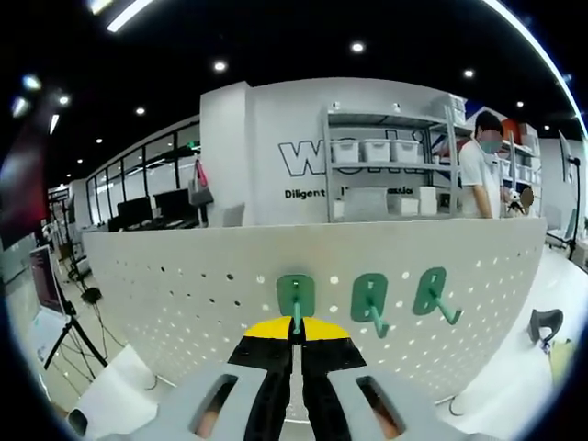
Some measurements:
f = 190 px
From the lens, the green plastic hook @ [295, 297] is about 5.1 inches away.
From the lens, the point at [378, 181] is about 91.9 inches away.
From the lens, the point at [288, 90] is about 86.1 inches away.
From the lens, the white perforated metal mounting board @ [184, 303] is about 6.2 inches away.
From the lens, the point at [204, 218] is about 96.0 inches away.
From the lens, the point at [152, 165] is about 124.1 inches away.
